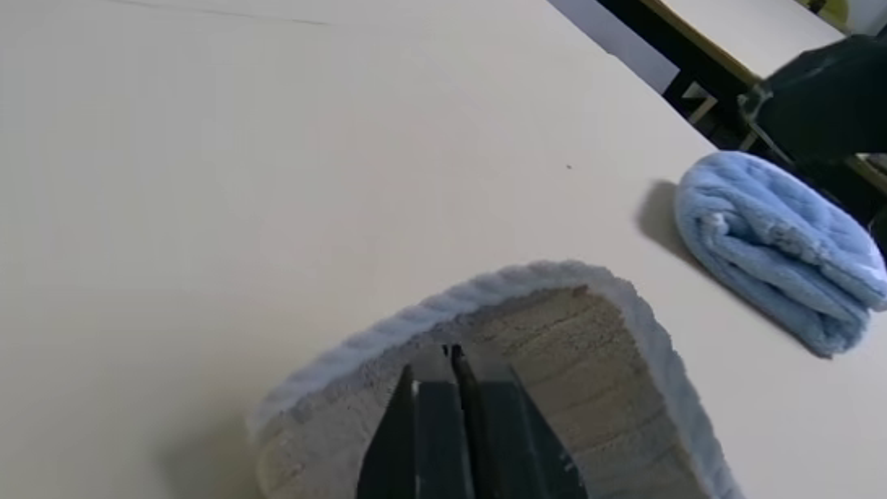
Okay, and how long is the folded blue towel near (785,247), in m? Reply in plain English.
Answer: I make the folded blue towel near (785,247) about 0.15 meters.
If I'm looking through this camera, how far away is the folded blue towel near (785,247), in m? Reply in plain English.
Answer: 0.43 meters.
